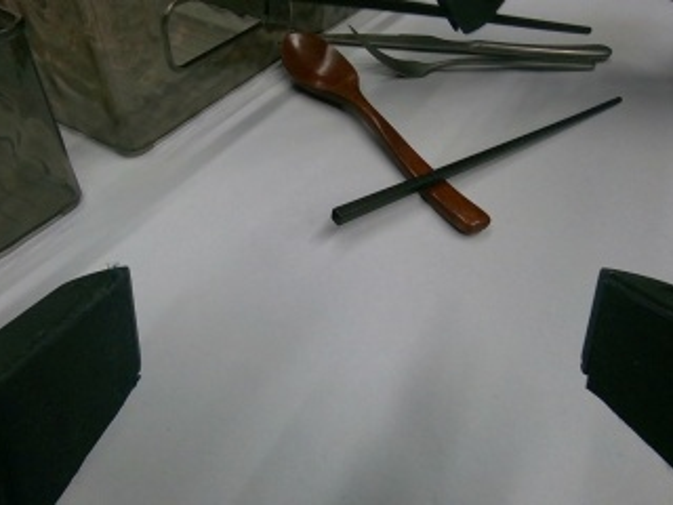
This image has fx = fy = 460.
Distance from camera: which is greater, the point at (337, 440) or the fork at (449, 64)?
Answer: the fork at (449, 64)
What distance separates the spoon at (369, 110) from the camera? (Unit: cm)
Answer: approx. 24.7 cm
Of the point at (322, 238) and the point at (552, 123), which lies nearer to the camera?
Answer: the point at (322, 238)
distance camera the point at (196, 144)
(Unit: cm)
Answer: approx. 23.4 cm
